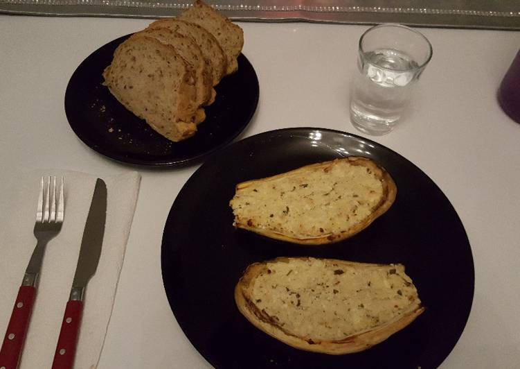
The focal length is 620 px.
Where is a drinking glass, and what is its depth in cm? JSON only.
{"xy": [386, 76], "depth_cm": 59.8}
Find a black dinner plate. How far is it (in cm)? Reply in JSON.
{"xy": [136, 132], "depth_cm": 61.0}
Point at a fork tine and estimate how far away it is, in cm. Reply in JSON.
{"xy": [61, 203], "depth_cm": 55.7}
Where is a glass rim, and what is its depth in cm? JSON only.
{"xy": [399, 27], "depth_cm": 62.2}
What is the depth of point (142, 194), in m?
0.583
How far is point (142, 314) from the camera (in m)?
0.515
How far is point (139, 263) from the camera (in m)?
0.541
